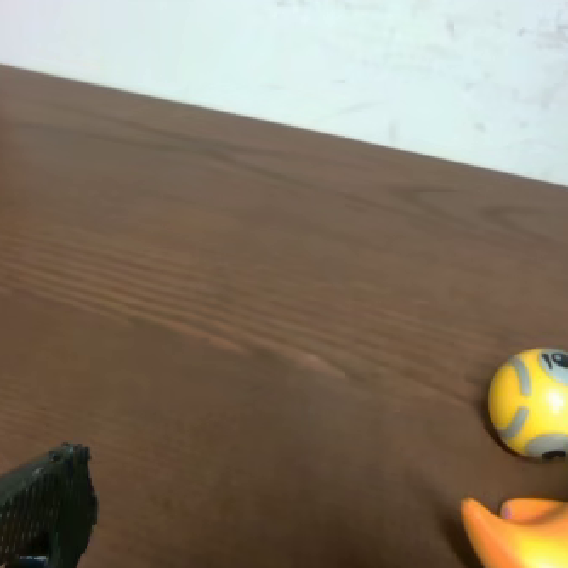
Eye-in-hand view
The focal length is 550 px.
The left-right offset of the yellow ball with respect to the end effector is 0.097 meters right.
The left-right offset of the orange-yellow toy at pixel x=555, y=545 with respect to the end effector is 0.077 meters right.
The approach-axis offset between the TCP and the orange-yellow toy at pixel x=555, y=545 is 0.068 meters.
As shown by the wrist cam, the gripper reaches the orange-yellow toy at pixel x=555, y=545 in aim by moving down.
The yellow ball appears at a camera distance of 0.273 meters.
